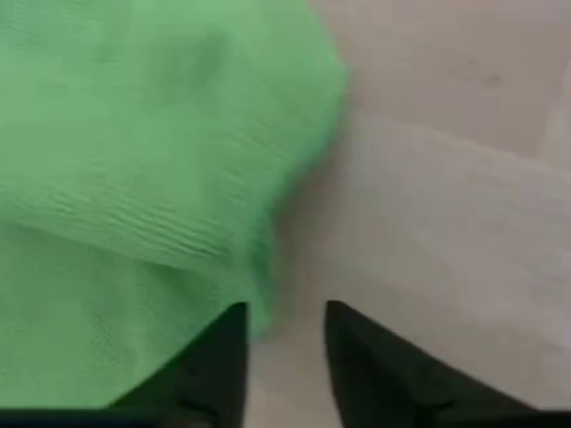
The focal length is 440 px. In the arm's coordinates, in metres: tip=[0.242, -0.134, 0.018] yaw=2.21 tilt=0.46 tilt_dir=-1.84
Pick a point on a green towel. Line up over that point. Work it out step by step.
Green towel: pixel (66, 143)
Where the gripper would land: (304, 302)
Offset right in the image ≈ -0.087 m
Offset up in the image ≈ 0.054 m
Image right, in the arm's axes = (cos(yaw), sin(yaw)) = (cos(2.21), sin(2.21)) = (-0.597, 0.803)
Image up, in the arm's axes = (-sin(yaw), cos(yaw)) = (-0.803, -0.597)
Move = offset right · image right + offset up · image up = -0.087 · (-0.597, 0.803) + 0.054 · (-0.803, -0.597) = (0.009, -0.102) m
New position = tip + move = (0.242, -0.134) + (0.009, -0.102) = (0.251, -0.236) m
Length of the move = √(0.009² + (-0.102)²) = 0.102 m
Lined up before the move (within 0.02 m)? 0.102 ≥ 0.02, so no
